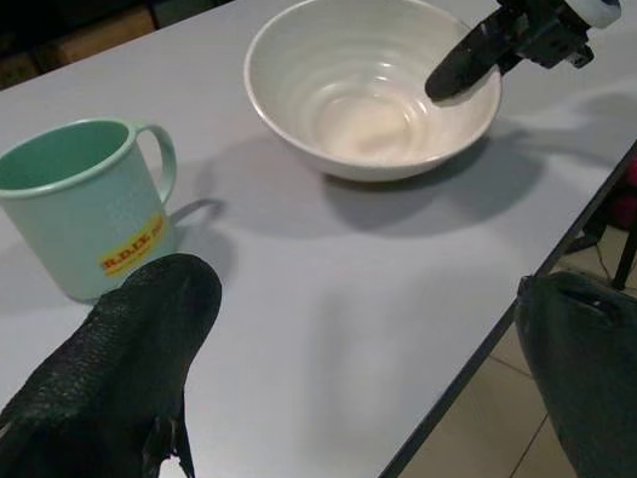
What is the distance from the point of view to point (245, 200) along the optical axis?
1.112 feet

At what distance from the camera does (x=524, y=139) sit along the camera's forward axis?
1.138 feet

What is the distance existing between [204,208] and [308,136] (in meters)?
0.087

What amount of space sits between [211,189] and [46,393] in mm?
308

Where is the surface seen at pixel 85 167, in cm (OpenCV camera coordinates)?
(-14.1, -4.3, 29.9)

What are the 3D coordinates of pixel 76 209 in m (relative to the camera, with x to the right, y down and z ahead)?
(-0.116, -0.014, 0.237)

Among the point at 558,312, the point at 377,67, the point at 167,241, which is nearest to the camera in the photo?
the point at 558,312

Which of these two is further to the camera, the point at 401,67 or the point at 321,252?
the point at 401,67

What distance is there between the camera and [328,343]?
0.236m

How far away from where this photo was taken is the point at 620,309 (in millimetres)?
74

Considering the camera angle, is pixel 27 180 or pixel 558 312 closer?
pixel 558 312

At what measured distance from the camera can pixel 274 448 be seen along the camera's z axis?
0.653ft

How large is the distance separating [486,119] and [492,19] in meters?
0.055

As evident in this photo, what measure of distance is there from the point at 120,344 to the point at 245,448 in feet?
0.505

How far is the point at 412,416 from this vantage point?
201 millimetres

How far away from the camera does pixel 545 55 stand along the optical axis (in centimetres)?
27.2

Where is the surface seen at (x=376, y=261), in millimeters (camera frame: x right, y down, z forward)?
(32, 13, 275)

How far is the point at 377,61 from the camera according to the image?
1.183 ft

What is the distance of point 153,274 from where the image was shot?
3.07 inches

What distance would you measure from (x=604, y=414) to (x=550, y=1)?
0.795ft

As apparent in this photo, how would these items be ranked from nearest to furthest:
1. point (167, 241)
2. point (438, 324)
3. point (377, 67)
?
1. point (438, 324)
2. point (167, 241)
3. point (377, 67)

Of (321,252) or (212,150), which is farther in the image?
(212,150)

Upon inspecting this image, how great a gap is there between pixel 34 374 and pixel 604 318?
0.080 metres
